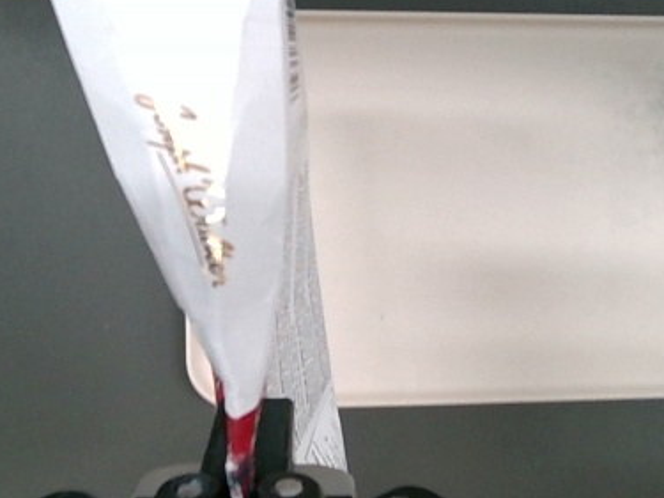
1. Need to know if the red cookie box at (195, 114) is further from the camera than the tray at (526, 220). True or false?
False.
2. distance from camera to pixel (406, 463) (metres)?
0.502
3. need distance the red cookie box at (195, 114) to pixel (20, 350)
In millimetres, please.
400
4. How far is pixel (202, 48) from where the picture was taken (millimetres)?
118
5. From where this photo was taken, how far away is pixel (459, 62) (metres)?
0.462
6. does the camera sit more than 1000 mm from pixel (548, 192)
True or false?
False.
